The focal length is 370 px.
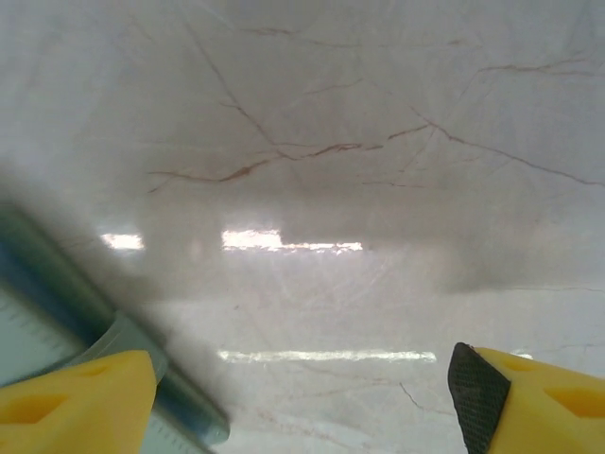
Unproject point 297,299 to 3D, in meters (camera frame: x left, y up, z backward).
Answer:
(0.000, -0.021, -0.109)

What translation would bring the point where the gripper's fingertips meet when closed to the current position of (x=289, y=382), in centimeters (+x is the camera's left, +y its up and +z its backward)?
(0.4, -1.7, -3.2)

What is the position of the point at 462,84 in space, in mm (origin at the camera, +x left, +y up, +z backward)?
(-37, 32, -82)

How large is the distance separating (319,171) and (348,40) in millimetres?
29

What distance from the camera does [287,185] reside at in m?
0.093

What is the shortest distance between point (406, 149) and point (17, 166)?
0.095m

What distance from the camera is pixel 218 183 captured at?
0.092m

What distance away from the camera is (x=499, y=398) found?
0.072 m

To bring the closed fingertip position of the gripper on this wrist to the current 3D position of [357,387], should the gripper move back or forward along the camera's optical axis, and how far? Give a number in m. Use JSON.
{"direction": "forward", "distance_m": 0.033}

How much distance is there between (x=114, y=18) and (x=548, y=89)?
0.095m

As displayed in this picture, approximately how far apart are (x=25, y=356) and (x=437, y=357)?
0.117 meters

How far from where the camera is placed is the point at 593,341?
4.63 inches

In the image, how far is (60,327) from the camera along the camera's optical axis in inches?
3.72

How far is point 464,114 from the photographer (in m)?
0.085

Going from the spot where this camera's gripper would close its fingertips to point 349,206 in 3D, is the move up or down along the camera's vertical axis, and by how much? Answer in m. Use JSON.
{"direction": "up", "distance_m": 0.041}

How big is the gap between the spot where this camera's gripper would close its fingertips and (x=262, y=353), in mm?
29

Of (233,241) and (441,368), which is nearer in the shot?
(233,241)

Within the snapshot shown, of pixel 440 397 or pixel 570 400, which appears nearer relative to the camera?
pixel 570 400

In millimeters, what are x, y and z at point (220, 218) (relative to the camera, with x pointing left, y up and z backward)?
(20, 2, -97)

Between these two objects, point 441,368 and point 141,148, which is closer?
point 141,148

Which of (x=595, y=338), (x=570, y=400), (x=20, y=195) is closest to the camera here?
(x=570, y=400)

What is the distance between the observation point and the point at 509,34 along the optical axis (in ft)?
0.255

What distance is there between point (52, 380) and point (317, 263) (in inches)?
2.57

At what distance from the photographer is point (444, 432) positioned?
0.138m

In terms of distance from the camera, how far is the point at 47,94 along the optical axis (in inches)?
3.24

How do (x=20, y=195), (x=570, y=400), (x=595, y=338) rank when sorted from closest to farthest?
(x=570, y=400) → (x=20, y=195) → (x=595, y=338)

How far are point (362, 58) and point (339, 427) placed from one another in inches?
4.84
